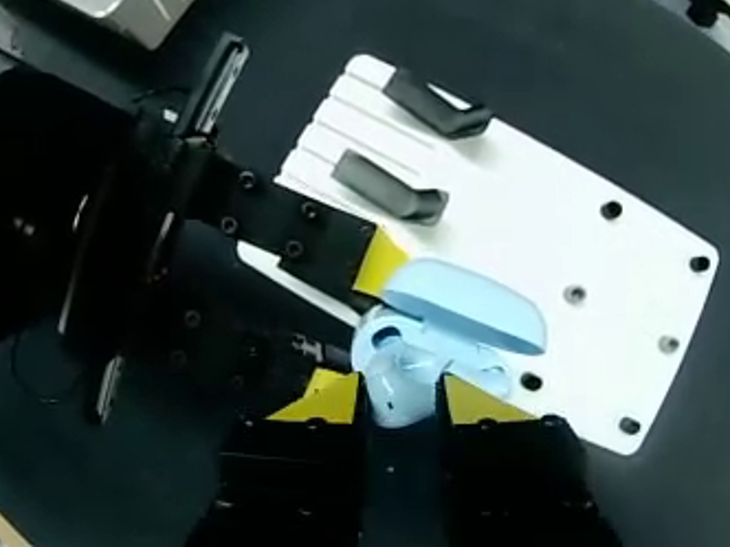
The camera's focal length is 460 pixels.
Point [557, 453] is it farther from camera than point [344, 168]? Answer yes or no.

No

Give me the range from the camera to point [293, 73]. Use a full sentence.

Point [293, 73] sits 30.2 cm from the camera.

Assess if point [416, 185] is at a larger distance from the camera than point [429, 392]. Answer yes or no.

Yes

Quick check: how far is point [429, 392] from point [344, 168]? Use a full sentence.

The Euclidean distance from point [429, 392] to point [344, 168] measures 16.7 cm.

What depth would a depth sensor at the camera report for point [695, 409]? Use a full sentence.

Measured from the camera, point [695, 409] is 26.6 cm away.

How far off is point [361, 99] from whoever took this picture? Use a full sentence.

As far as I can tell, point [361, 99] is 28.8 cm from the camera.

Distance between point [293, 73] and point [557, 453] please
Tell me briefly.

Straight-line distance, point [293, 73] to point [557, 453]: 29.6 cm.

